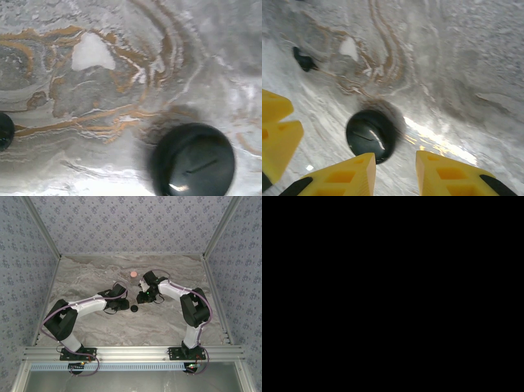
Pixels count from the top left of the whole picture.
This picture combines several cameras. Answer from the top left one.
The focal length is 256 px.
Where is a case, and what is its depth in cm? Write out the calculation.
Location: (193, 167)
Edges: (153, 151), (233, 178)
Apparent size = sqrt((233 - 153)^2 + (178 - 151)^2) = 84 px
Real size ≈ 4.5 cm
Depth = focal length * real size / apparent size = 256 * 4.5 / 84 = 13.7 cm
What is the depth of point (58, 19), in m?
0.115
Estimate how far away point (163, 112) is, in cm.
13.9
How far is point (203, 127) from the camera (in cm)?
13.0
